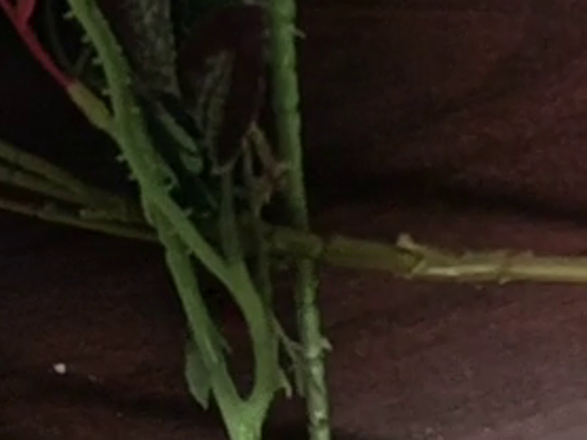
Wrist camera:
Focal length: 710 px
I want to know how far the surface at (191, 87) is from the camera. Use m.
About 0.121 m.
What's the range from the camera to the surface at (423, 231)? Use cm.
The depth is 16.1 cm.
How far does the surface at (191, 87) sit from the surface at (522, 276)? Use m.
It's about 0.074 m.
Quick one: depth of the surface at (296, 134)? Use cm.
About 14.6 cm from the camera.
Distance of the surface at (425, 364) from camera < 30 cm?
Yes
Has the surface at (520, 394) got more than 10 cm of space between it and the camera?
Yes
